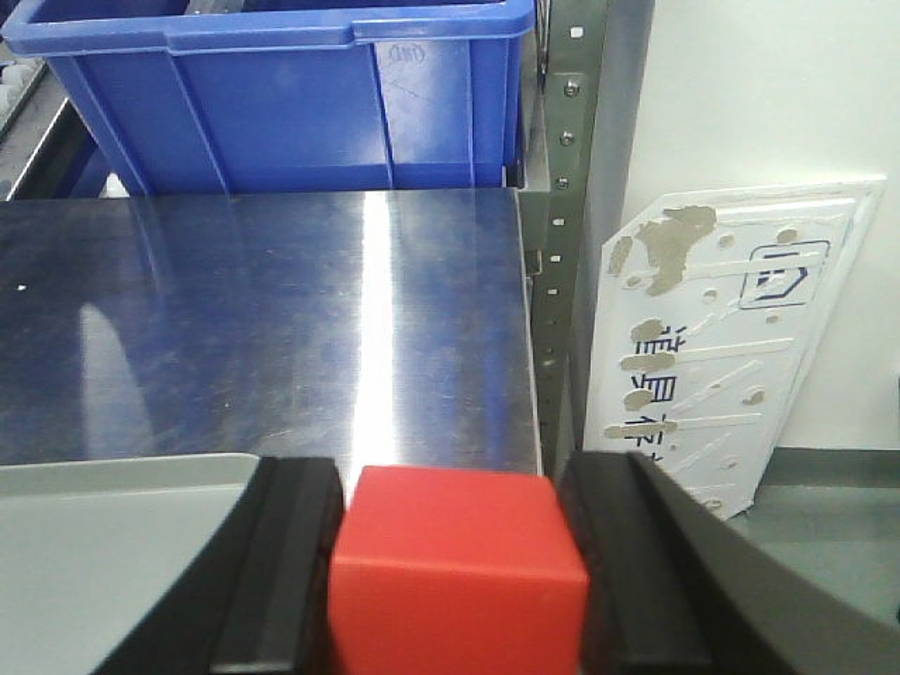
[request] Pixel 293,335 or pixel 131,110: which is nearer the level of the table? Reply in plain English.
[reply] It's pixel 293,335.
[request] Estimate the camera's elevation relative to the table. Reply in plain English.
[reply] The camera is at 31.2 cm.
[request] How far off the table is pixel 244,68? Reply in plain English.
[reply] Its height is 10.8 cm.
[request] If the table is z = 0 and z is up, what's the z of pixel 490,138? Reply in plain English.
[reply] It's 4.1 cm up.
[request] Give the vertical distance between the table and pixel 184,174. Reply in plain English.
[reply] It's 1.6 cm up.
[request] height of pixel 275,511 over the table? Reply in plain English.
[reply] It's 22.9 cm up.
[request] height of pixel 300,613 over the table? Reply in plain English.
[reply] It's 23.6 cm up.
